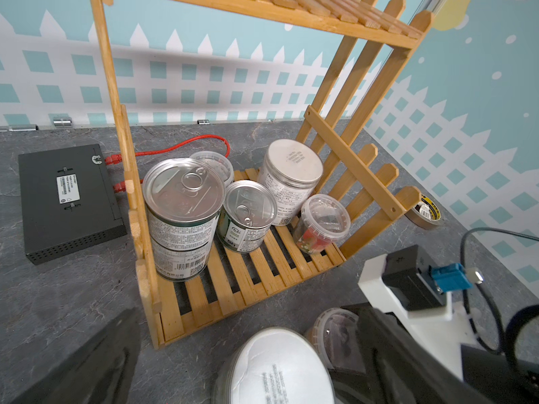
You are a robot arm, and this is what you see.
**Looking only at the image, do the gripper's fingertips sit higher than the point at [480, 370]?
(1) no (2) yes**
(2) yes

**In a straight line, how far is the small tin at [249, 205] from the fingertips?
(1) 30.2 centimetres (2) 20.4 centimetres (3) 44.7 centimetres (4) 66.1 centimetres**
(2) 20.4 centimetres

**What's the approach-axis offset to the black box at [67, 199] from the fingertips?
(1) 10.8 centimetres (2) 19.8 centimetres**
(2) 19.8 centimetres

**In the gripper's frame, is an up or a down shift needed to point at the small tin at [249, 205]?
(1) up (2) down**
(2) down

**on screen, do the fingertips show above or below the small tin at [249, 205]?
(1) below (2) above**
(1) below

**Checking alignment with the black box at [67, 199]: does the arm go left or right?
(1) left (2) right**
(1) left

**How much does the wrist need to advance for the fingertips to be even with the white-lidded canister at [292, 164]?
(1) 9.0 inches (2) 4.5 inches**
(1) 9.0 inches

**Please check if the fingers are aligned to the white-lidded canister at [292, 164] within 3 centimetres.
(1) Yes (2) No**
(2) No

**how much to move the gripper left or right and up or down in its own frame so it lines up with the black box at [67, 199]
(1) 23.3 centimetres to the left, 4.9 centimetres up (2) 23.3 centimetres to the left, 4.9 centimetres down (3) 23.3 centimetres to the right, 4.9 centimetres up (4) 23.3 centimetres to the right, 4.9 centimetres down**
(2) 23.3 centimetres to the left, 4.9 centimetres down

